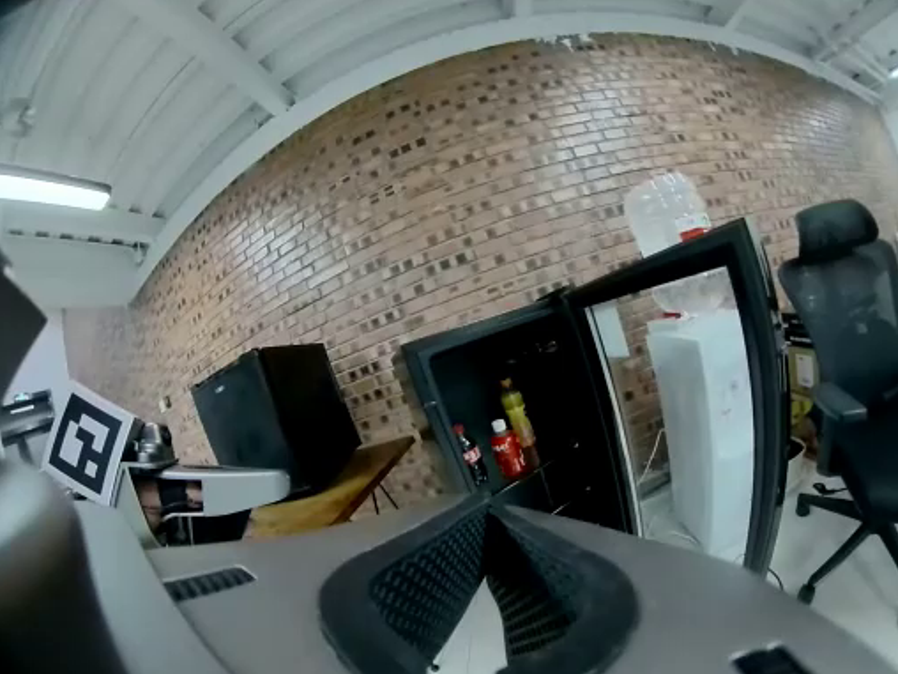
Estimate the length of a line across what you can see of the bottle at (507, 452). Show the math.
Physical size: about 15.8 cm
Opposite edges: (498, 419), (515, 479)
Apparent size = sqrt((515 - 498)^2 + (479 - 419)^2) = 62 px
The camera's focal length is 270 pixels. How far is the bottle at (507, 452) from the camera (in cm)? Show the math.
Distance from the camera = focal length * physical size / apparent size = 270 * 15.8 / 62 = 68.8 cm
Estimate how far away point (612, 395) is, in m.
0.54
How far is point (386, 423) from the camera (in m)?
1.19
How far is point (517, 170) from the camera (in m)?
1.00
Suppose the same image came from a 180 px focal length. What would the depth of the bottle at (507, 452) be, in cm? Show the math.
Distance from the camera = focal length * physical size / apparent size = 180 * 15.8 / 62 = 45.9 cm
